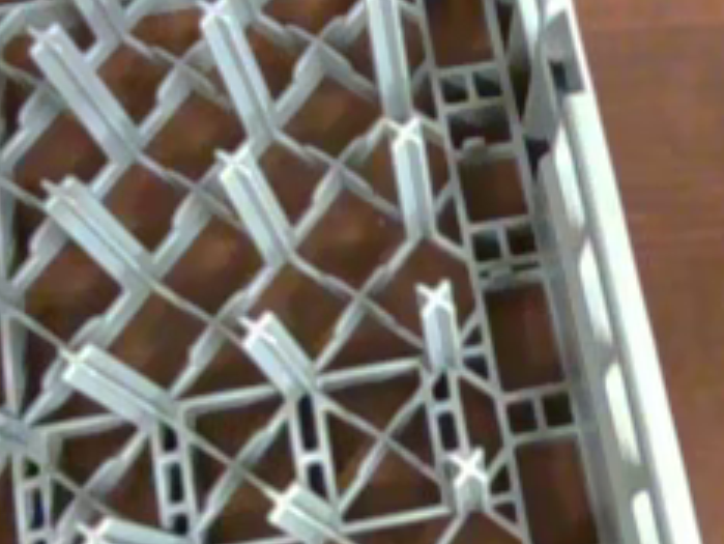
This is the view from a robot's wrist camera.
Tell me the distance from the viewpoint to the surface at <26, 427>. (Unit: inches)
Approx. 15.0 inches.
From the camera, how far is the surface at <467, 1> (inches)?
Approx. 17.0 inches.
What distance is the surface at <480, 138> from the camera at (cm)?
Approx. 40.2 centimetres.
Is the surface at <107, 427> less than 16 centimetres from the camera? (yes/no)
No.
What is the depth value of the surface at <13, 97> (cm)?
Approx. 44.1 centimetres.
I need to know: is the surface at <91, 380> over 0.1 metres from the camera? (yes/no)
Yes.
